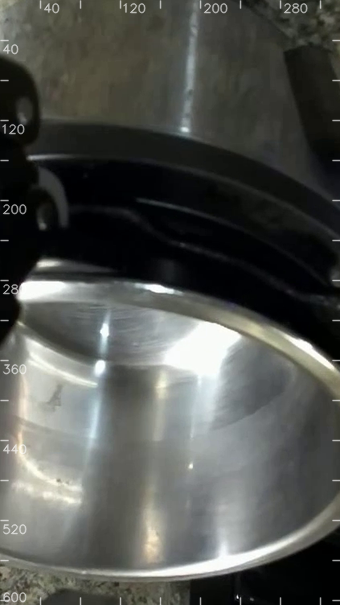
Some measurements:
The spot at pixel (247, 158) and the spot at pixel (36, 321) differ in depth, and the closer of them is the spot at pixel (247, 158).
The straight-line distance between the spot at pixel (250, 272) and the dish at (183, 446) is 6.5in.
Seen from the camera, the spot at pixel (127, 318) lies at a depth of 12.5in.
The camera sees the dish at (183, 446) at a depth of 12.0in.
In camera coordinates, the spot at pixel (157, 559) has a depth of 10.9in.
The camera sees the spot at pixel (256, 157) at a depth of 6.9in.
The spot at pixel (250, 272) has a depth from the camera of 6.5in.
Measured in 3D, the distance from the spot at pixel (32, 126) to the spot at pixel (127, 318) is 8.3in.
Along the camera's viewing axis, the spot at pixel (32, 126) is 4.3in out.
